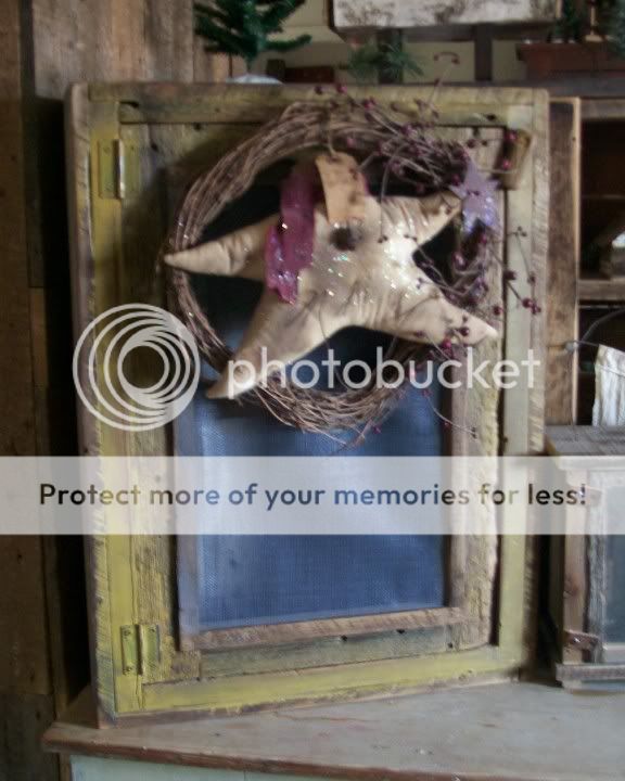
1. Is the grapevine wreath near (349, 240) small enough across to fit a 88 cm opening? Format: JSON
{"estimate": true}
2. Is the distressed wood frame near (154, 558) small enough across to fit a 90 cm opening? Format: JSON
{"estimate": true}
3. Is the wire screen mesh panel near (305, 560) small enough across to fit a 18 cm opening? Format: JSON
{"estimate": false}
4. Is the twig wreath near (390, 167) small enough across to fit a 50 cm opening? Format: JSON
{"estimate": true}
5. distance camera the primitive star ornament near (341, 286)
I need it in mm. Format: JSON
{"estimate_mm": 1140}
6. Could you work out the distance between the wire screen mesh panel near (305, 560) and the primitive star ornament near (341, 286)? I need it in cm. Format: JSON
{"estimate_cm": 30.6}
